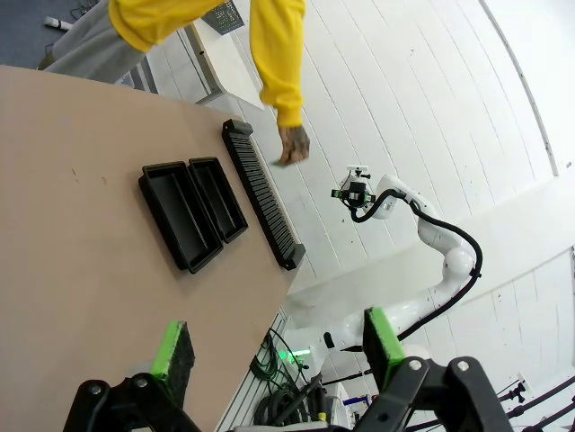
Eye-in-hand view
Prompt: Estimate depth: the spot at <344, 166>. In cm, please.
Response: 203.1cm

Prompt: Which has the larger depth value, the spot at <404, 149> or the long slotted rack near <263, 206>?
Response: The spot at <404, 149>

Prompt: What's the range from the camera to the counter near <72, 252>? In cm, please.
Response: 32.4cm

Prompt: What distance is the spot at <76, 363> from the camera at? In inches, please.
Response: 10.6in

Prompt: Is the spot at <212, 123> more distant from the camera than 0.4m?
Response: Yes

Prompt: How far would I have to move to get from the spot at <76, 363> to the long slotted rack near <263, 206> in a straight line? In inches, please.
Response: 29.2in

